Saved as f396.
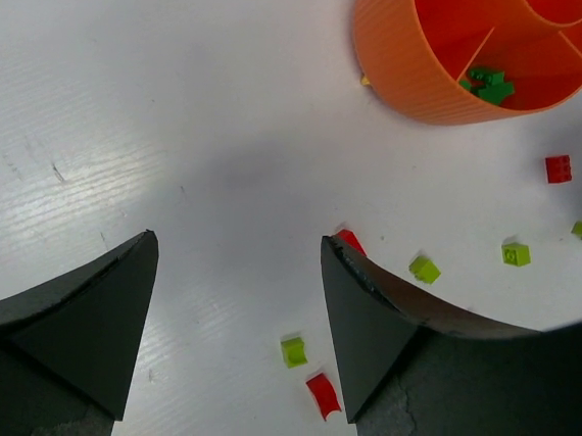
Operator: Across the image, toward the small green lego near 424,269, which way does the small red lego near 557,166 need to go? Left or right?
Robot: Left.
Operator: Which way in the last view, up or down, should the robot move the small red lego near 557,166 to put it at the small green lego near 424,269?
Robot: Down.
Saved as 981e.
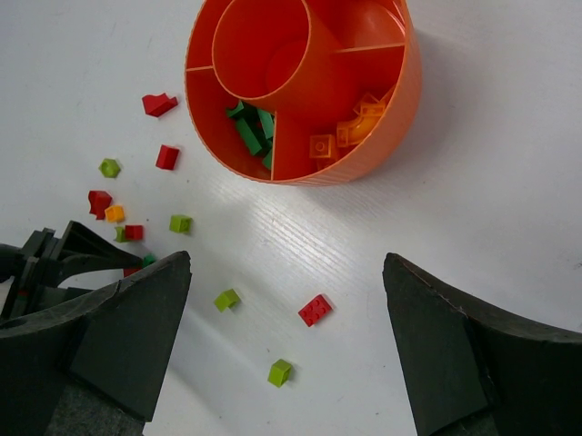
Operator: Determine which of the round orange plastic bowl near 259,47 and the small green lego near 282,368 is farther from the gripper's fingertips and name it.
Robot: The small green lego.
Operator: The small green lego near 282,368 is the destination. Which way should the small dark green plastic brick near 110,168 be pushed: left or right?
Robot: Right.
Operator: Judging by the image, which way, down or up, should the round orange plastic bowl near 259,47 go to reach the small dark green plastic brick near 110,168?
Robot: Down.
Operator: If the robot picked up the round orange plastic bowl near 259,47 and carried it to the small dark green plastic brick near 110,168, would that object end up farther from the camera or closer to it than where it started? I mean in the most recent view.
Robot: Farther.
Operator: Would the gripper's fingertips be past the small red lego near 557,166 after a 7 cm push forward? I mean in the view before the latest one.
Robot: Nope.
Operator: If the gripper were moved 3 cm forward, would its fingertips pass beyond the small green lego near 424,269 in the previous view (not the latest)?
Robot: Nope.
